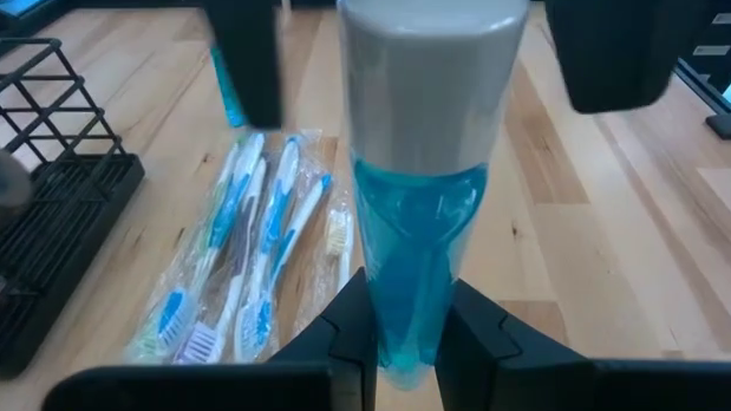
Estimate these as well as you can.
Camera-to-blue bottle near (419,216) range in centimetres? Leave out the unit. 5.4
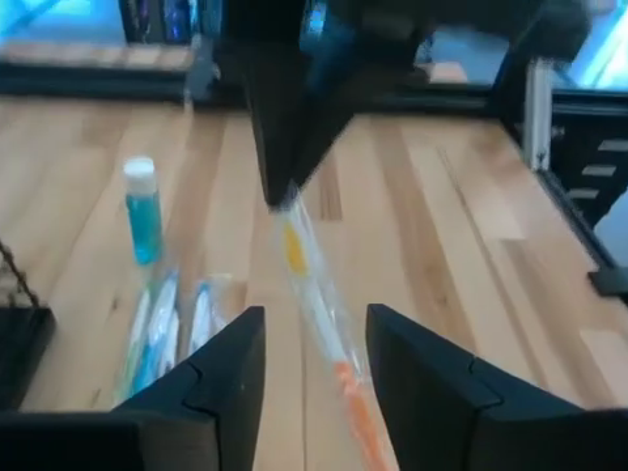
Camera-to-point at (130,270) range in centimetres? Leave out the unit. 34.6
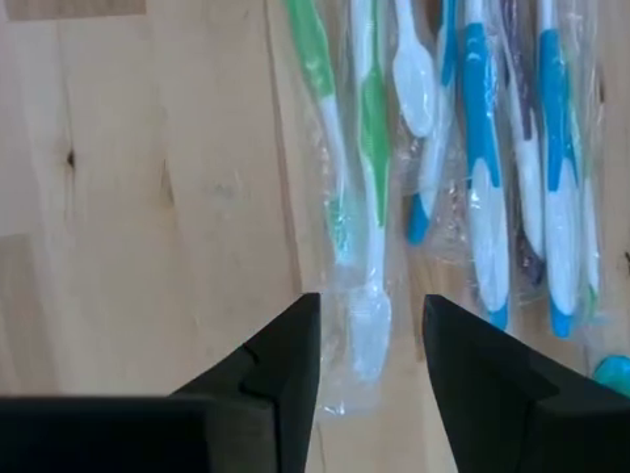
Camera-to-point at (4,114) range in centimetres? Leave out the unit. 15.3
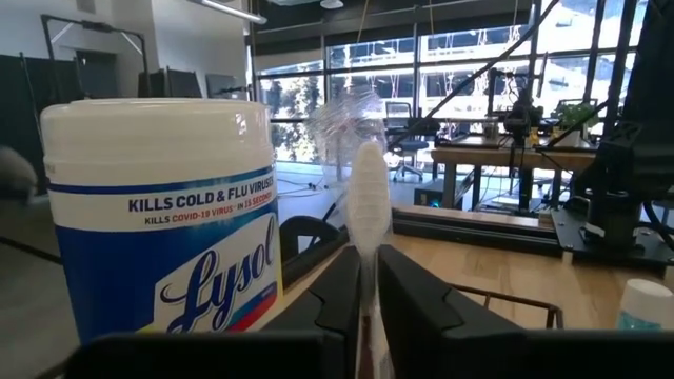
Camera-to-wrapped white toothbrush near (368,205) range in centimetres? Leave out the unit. 11.1
